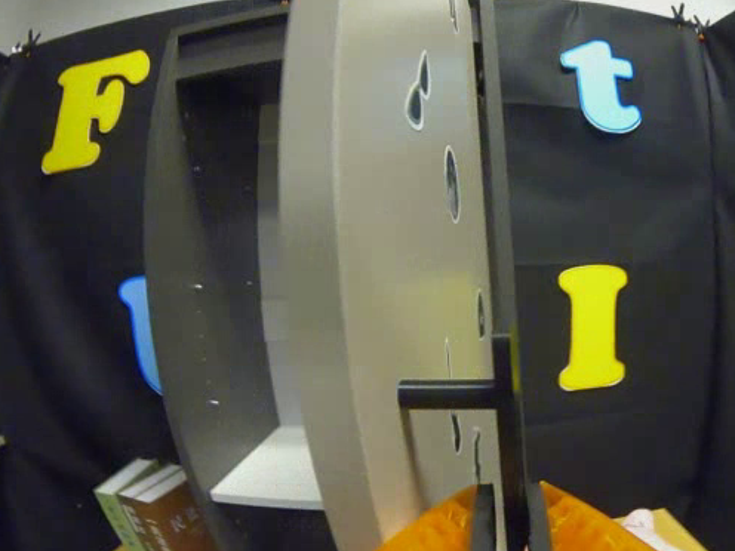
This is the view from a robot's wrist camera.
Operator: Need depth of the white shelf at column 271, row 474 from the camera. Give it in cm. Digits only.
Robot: 57.2
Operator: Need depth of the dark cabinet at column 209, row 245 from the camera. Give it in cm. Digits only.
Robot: 62.1
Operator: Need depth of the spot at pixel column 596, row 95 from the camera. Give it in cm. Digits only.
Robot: 92.1
